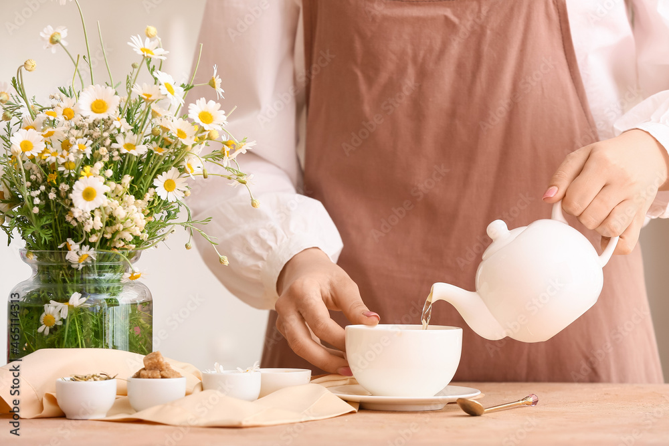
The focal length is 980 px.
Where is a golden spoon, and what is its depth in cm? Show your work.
Position in the image: (480, 410)
Opposite edges: (460, 408), (538, 401)
Apparent size = √((538 − 460)² + (408 − 401)²) = 78 px
True size ≈ 7.3 cm
Distance from the camera = focal length × true size / apparent size = 980 × 7.3 / 78 = 91.7 cm
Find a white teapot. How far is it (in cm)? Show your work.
Position in the image: (530, 281)
Opposite edges: (460, 313), (617, 241)
Apparent size = √((617 − 460)² + (313 − 241)²) = 173 px
True size ≈ 16.9 cm
Distance from the camera = focal length × true size / apparent size = 980 × 16.9 / 173 = 95.7 cm
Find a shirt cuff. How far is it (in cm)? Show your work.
Position in the image: (289, 253)
Opposite edges: (260, 277), (338, 234)
Apparent size = √((338 − 260)² + (277 − 234)²) = 89 px
True size ≈ 11.3 cm
Distance from the camera = focal length × true size / apparent size = 980 × 11.3 / 89 = 124.4 cm
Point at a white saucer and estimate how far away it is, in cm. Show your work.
Position in the image: (403, 401)
Opposite edges: (328, 389), (479, 393)
Apparent size = √((479 − 328)² + (393 − 389)²) = 151 px
True size ≈ 14.6 cm
Distance from the camera = focal length × true size / apparent size = 980 × 14.6 / 151 = 94.8 cm
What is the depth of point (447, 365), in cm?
95.9
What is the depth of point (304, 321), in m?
1.114
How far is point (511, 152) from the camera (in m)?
1.311
